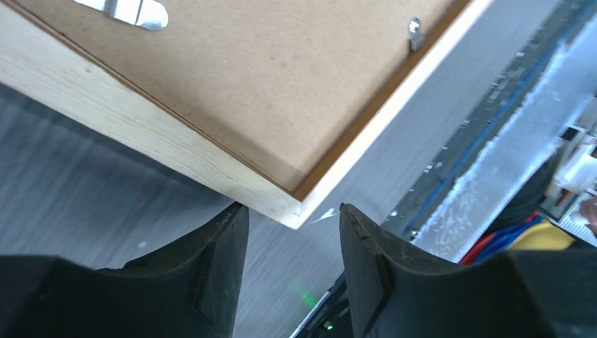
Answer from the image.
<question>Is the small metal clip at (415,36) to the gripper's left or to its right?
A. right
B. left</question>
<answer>A</answer>
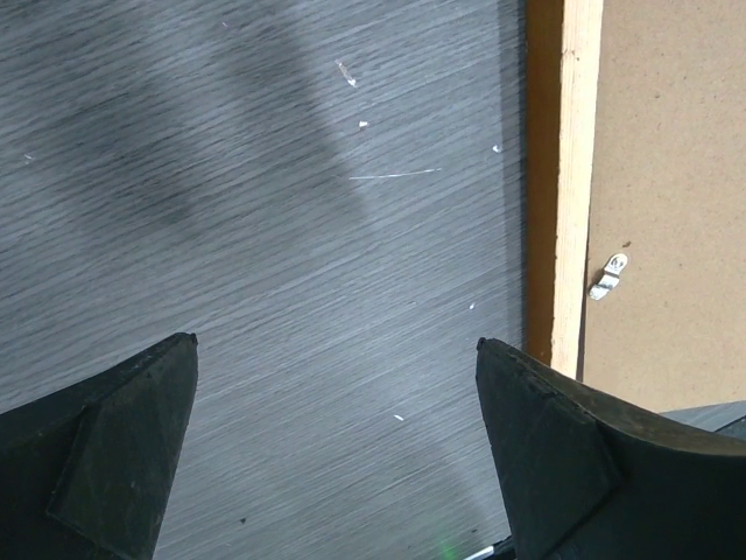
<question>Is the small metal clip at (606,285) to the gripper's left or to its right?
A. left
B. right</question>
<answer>B</answer>
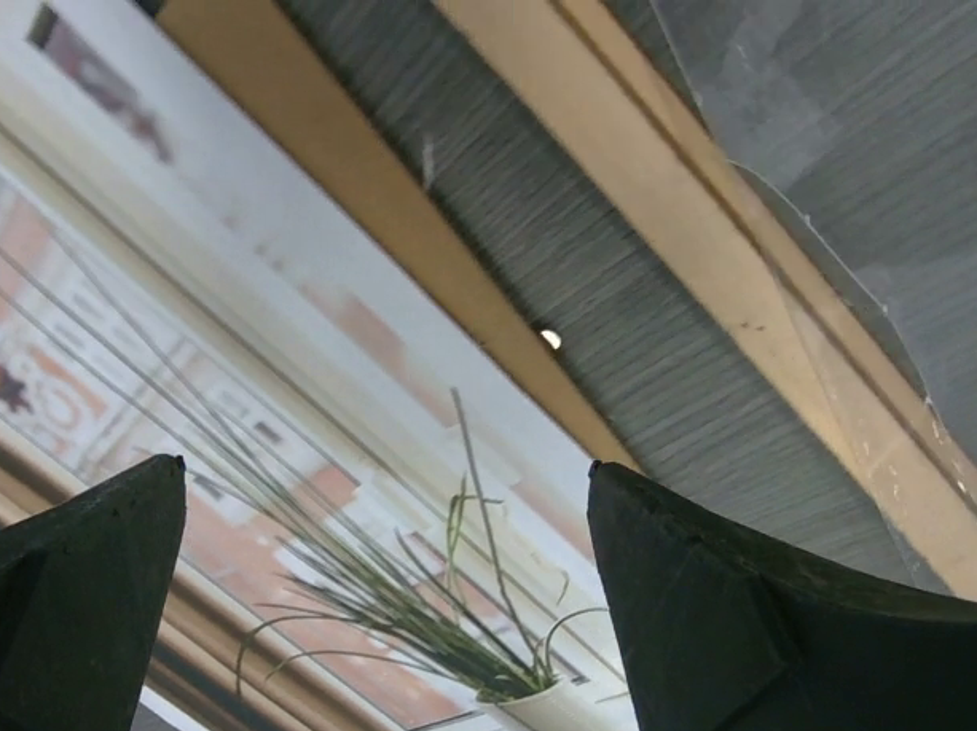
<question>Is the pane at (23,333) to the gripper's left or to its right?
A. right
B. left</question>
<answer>B</answer>
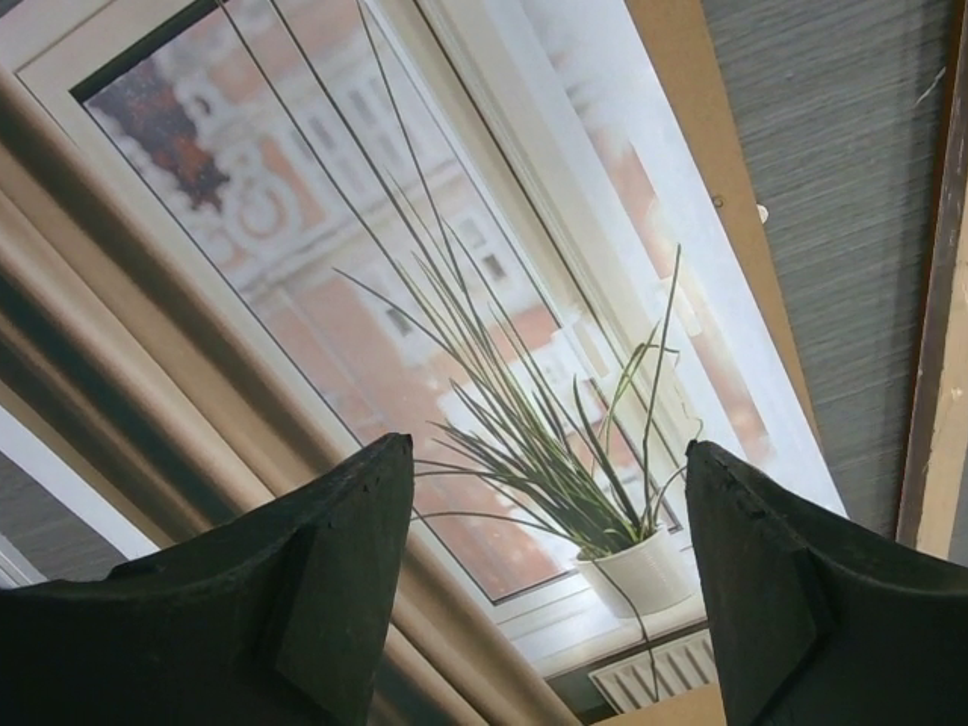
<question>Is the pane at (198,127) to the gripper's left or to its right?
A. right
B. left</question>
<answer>B</answer>
